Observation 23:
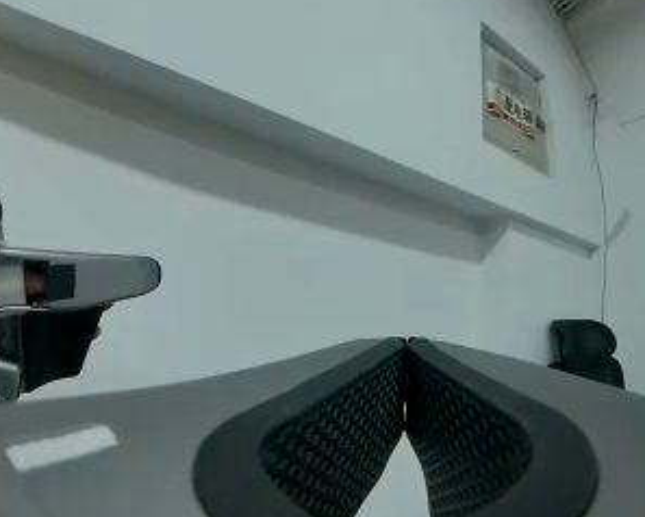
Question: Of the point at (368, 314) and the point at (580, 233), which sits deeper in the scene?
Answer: point at (580, 233)

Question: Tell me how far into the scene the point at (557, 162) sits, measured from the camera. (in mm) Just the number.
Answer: 1005

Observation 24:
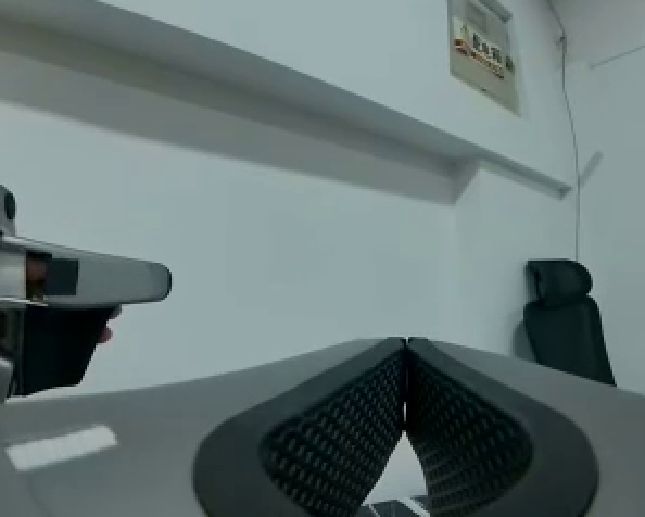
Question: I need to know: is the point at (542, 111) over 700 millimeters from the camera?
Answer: Yes

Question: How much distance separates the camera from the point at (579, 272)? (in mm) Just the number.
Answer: 966

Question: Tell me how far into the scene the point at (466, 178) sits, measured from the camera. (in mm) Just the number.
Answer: 940

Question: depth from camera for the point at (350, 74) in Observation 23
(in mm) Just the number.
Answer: 672

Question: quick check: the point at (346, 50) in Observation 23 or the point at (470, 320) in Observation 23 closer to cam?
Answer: point at (346, 50) in Observation 23

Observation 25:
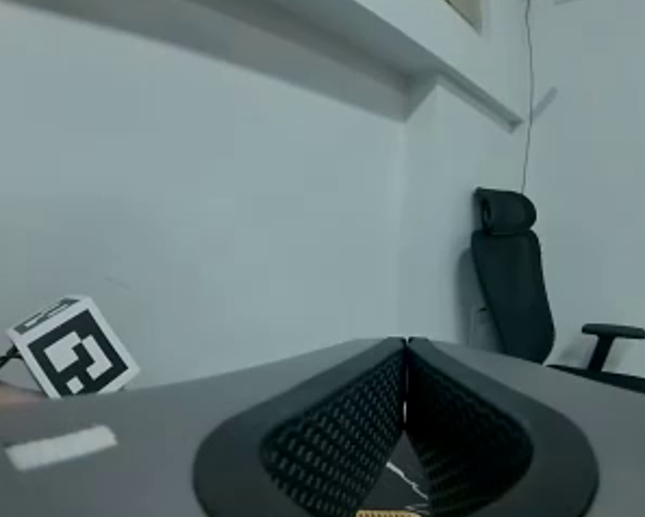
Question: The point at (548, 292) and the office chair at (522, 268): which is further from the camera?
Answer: point at (548, 292)

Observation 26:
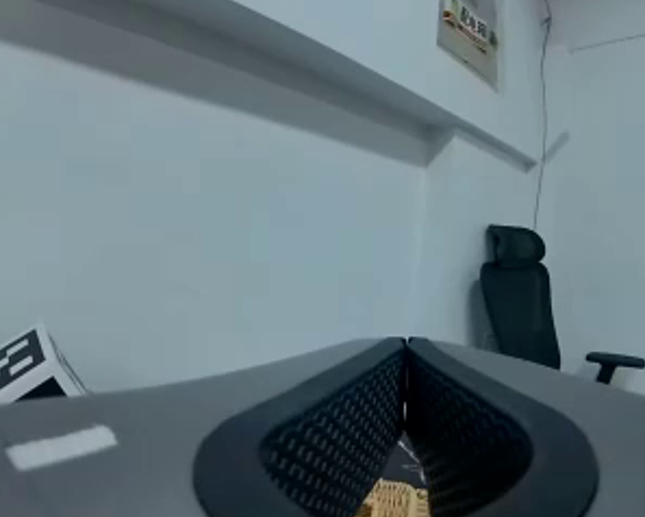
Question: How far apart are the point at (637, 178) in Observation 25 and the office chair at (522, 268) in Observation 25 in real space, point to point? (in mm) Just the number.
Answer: 611

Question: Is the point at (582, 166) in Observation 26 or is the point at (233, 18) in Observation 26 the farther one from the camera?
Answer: point at (582, 166) in Observation 26

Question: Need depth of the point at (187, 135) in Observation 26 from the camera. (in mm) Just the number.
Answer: 658

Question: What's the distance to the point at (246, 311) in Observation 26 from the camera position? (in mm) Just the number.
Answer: 796

